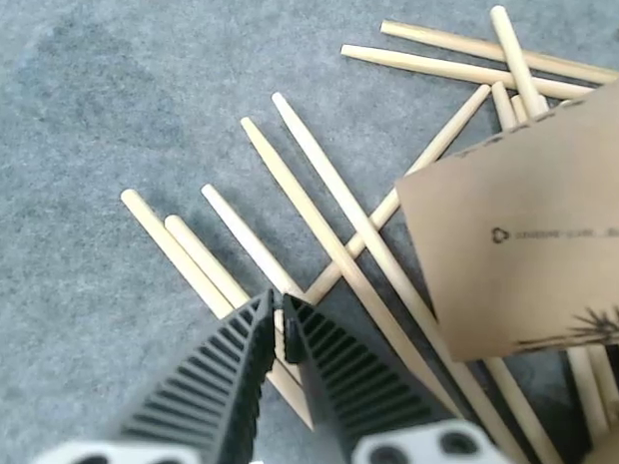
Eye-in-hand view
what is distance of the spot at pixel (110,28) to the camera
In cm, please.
16
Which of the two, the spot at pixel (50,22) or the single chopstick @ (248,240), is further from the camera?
spot at pixel (50,22)
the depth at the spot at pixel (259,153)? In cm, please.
15
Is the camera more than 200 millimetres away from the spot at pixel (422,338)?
nope
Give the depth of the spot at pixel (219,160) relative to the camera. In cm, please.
15
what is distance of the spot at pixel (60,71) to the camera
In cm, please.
16
